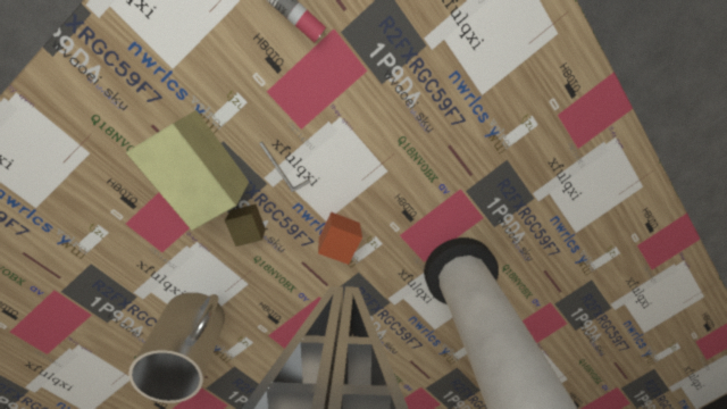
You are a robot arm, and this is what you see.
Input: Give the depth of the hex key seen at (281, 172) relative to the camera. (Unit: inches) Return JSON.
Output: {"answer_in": 16.8}
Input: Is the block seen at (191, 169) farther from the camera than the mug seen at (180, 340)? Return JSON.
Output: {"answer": false}
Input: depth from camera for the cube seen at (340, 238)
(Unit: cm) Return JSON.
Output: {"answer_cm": 42.7}
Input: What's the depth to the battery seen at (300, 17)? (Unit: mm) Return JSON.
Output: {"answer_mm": 355}
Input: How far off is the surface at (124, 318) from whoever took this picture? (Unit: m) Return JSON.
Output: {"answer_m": 0.489}
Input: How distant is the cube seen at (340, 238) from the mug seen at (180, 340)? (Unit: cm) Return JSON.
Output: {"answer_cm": 19.7}
